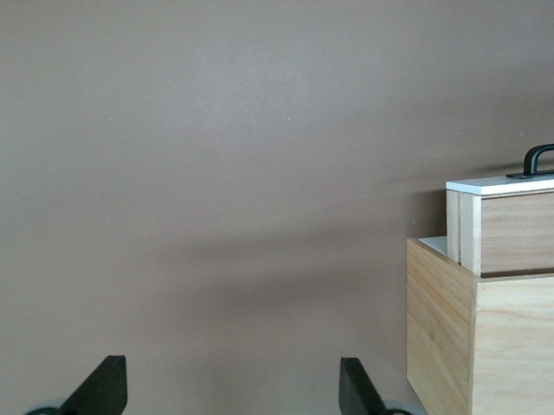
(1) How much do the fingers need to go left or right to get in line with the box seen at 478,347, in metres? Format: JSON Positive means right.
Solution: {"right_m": 0.253}
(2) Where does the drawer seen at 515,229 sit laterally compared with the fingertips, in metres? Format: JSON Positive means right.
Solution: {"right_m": 0.330}
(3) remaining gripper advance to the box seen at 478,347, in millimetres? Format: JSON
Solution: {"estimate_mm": 224}
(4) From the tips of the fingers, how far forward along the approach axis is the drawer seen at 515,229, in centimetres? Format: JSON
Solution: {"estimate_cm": 28.7}
